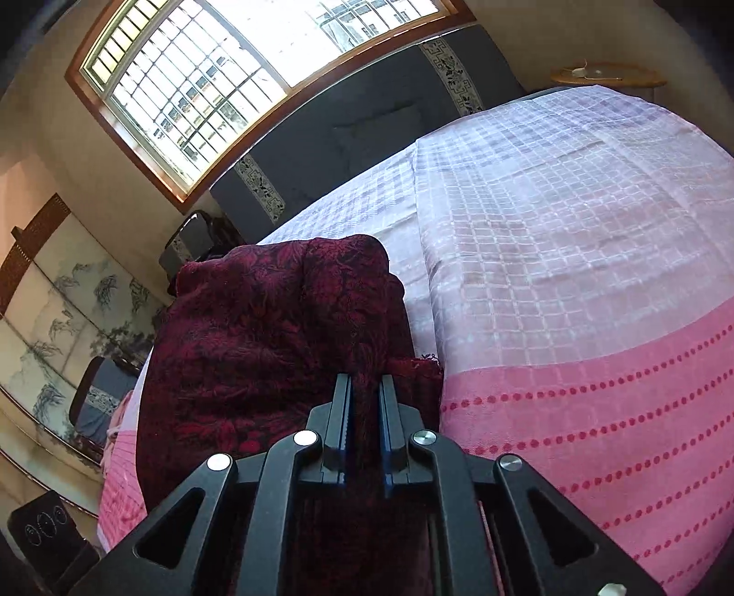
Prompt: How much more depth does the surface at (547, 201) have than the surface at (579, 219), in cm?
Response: 2.5 cm

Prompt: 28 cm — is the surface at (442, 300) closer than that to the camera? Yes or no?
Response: yes

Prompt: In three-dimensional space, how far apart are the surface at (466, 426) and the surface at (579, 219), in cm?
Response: 14.6 cm

